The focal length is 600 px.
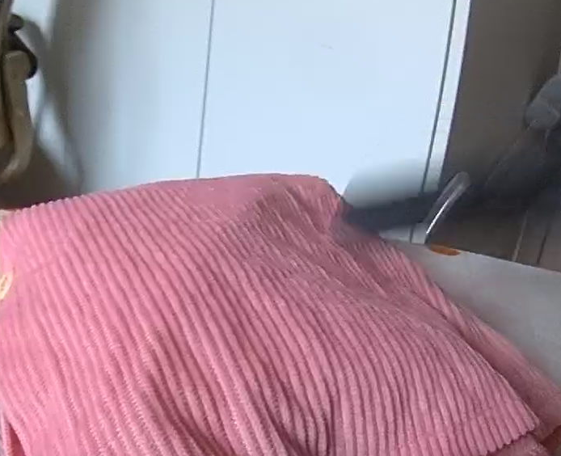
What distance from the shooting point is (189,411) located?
5.42 inches

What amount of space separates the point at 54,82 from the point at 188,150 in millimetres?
394

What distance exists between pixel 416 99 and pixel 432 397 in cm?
61.0

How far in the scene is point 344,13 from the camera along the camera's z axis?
2.470 feet

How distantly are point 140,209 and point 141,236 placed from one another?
1.7cm

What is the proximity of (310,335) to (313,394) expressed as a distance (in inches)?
0.72

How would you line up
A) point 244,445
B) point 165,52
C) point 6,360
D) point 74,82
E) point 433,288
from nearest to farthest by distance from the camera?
point 244,445, point 6,360, point 433,288, point 165,52, point 74,82

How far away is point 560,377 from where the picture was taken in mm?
285

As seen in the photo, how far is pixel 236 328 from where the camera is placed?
159 millimetres

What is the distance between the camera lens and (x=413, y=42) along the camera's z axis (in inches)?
27.92

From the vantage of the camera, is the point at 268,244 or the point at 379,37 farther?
the point at 379,37

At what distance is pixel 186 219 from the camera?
197 mm

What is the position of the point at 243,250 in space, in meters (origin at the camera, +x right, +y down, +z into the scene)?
(-0.011, 0.007, 0.188)

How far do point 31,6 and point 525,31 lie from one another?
0.954 meters

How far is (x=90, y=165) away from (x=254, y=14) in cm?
48.8

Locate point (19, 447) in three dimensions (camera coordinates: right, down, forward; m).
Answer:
(-0.067, 0.056, 0.139)

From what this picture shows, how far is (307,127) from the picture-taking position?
0.832 meters

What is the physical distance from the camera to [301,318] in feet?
0.551

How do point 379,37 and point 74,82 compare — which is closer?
point 379,37

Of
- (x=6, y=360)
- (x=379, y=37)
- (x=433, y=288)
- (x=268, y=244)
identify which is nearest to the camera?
(x=6, y=360)

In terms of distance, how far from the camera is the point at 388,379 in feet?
0.530

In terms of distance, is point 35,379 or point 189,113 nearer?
point 35,379

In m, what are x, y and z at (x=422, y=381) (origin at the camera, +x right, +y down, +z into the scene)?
(0.042, 0.042, 0.166)
